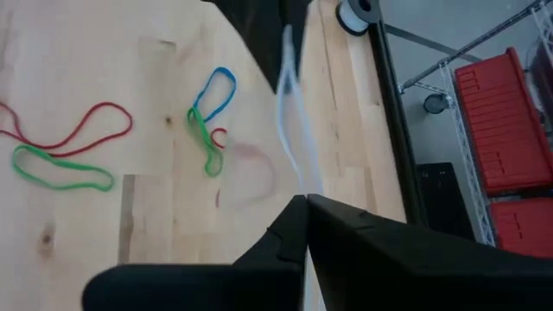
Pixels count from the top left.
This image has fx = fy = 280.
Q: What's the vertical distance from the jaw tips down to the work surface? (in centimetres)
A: The drop is 19.3 cm.
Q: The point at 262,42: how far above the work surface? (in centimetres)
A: It's 18.7 cm up.
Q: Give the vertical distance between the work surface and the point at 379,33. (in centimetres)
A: Its height is 1.9 cm.
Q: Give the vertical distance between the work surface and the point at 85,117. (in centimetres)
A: It's 0.0 cm up.
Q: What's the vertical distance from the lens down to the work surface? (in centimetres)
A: It's 28.8 cm up.
